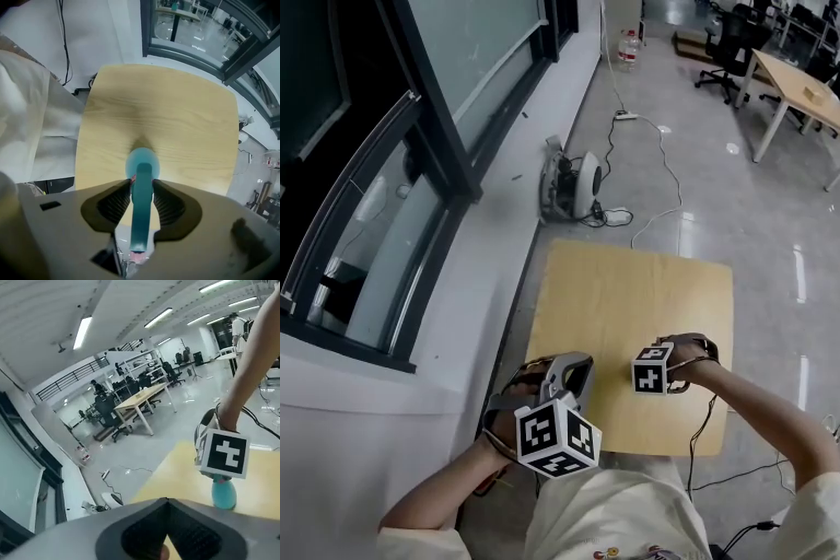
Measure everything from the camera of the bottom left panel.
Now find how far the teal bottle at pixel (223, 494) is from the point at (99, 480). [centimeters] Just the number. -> 233.8
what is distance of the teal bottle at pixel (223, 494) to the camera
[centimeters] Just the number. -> 26.2
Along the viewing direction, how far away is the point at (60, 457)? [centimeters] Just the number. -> 281.6
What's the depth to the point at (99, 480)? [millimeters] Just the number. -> 2168
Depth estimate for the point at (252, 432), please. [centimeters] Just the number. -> 131.1
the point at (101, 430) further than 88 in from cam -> yes
